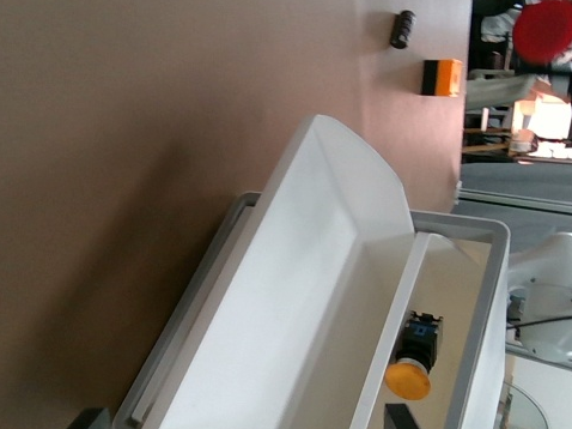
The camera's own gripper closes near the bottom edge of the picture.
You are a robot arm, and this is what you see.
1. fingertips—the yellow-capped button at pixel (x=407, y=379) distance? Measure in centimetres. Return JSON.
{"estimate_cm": 25.6}
